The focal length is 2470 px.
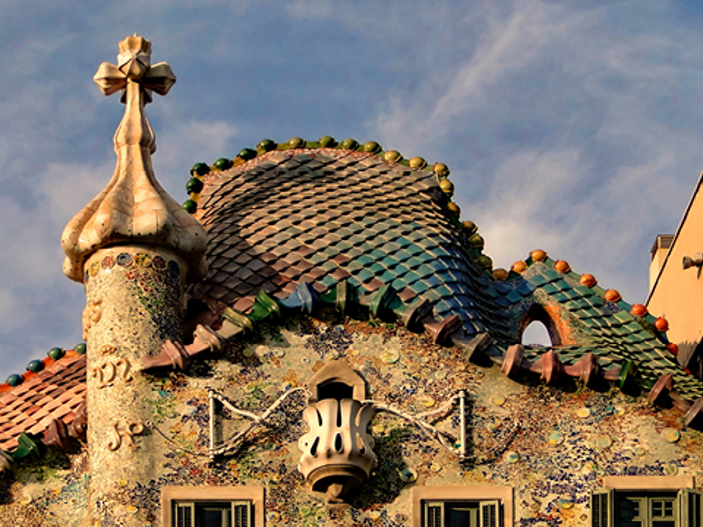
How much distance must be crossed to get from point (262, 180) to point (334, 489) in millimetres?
4846

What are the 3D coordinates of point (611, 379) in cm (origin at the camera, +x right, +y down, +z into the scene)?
(269, 121, 2559)

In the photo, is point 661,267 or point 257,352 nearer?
point 257,352

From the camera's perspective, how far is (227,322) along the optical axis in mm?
25760

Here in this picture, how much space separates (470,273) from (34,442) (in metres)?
5.39

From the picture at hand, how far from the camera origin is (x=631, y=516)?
82.1 feet

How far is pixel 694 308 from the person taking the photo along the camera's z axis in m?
28.9

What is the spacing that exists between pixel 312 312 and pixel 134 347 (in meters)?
1.89

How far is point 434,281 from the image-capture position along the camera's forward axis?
27.0 m

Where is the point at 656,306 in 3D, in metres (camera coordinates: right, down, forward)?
(3.92, 0.55, 31.71)

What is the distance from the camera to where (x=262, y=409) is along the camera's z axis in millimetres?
25449

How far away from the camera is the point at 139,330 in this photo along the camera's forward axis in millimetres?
25771

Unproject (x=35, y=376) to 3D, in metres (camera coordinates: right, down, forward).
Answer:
(-3.59, 1.29, 28.08)

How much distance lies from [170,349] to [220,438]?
107cm

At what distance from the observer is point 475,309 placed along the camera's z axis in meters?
27.1

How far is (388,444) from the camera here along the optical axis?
25346 mm

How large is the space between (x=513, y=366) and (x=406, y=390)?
113 cm

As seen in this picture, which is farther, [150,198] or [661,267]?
[661,267]

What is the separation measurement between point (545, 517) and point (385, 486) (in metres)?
1.65

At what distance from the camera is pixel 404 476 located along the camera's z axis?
25.2 metres

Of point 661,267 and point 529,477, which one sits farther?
point 661,267
